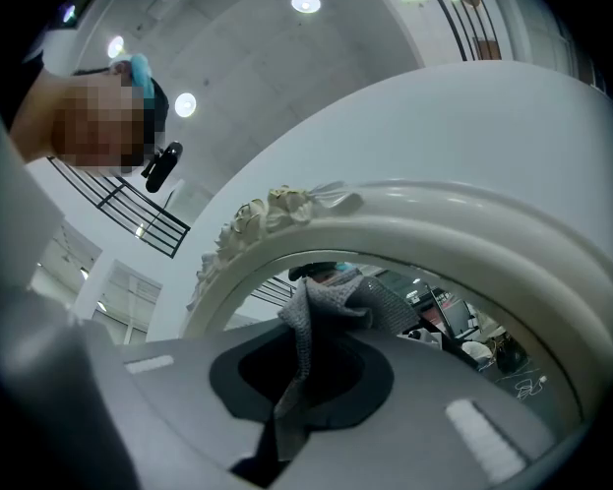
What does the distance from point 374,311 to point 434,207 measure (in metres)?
0.074

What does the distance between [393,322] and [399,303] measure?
1.5cm

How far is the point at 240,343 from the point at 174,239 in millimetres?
3248

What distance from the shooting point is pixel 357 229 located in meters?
0.096

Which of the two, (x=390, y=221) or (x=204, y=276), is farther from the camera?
(x=204, y=276)

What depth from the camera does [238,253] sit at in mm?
179

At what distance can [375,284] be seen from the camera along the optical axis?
9.1 cm

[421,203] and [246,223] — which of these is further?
[246,223]

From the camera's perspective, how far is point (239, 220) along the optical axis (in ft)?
0.577

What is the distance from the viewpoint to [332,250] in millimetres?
130

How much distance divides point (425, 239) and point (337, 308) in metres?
0.064

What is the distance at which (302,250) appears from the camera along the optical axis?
0.487 ft

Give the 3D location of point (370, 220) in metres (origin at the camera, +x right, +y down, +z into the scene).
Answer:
(0.040, -0.015, 0.089)

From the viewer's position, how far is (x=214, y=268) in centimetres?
19.5

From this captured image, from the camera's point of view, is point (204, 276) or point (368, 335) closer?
point (368, 335)

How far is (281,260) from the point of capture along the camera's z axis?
168 millimetres

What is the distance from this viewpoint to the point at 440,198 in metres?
0.064

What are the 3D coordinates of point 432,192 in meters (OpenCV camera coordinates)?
(0.074, -0.031, 0.070)

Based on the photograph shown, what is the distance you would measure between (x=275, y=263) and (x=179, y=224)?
3338mm

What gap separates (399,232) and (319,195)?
74 millimetres

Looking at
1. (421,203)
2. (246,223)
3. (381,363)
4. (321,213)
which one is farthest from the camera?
(246,223)

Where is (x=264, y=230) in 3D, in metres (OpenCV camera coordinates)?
(-0.046, -0.015, 0.158)

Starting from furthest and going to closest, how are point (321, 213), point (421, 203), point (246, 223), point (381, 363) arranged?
point (246, 223), point (321, 213), point (421, 203), point (381, 363)
